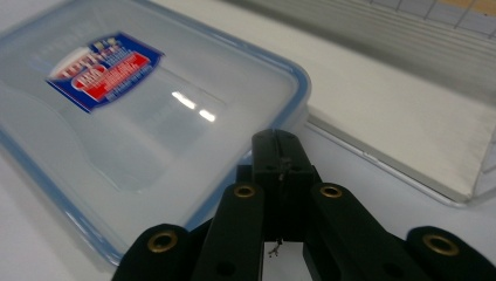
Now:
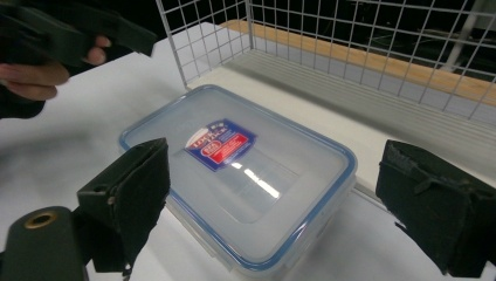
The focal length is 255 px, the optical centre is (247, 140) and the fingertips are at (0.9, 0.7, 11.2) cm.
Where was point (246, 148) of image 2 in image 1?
[143, 73]
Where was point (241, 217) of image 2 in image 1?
[124, 180]
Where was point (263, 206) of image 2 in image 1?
[163, 160]
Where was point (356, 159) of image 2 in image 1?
[309, 81]
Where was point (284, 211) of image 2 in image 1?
[199, 162]
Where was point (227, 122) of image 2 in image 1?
[121, 36]
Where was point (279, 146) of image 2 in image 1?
[196, 68]
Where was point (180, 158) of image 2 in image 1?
[38, 95]
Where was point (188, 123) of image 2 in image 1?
[61, 41]
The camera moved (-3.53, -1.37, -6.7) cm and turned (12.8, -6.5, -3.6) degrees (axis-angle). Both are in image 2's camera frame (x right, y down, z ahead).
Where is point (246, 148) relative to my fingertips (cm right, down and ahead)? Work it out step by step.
In image 1: (143, 73)
Lens distortion: small
Without the rotation = (143, 73) rotated by (-12.8, 6.5, 3.6) degrees = (181, 128)
Shift in x = 181 - 246 = -65 px
Pixels from centre = 181 - 247 = -66 px
Depth = (focal length * move right - pixels from centre * move ahead) / shift = (255 * (-3.53) - (-66) * (-6.7)) / (-65) = (-900.15 - 442.2) / (-65) = -1342.35 / (-65) = 20.7 cm
Right of the camera = (x - centre x) * depth / focal length = (246 - 247) * 20.7 / 255 = -0.1 cm
Down from the camera = (y - centre y) * depth / focal length = (148 - 140) * 20.7 / 255 = 0.6 cm
Offset = (right, down, depth) - fingertips = (-0.1, 0.6, 20.7) - (0.9, 0.7, 11.2) = (-1.0, -0.1, 9.5) cm
Is that point where the fingertips would close? no
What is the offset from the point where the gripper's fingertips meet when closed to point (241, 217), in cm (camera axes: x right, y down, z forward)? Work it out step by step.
In image 1: (124, 180)
Lens distortion: small
Without the rotation = (124, 180) rotated by (-12.8, 6.5, 3.6) degrees = (148, 231)
Shift in x = 148 - 241 = -93 px
Pixels from centre = 148 - 247 = -99 px
Depth = (focal length * move right - pixels from centre * move ahead) / shift = (255 * (-3.53) - (-99) * (-6.7)) / (-93) = (-900.15 - 663.3) / (-93) = -1563.45 / (-93) = 16.8 cm
Right of the camera = (x - centre x) * depth / focal length = (241 - 247) * 16.8 / 255 = -0.4 cm
Down from the camera = (y - centre y) * depth / focal length = (217 - 140) * 16.8 / 255 = 5.1 cm
Offset = (right, down, depth) - fingertips = (-0.4, 5.1, 16.8) - (0.9, 0.7, 11.2) = (-1.3, 4.4, 5.6) cm
Is that point where the fingertips would close? no
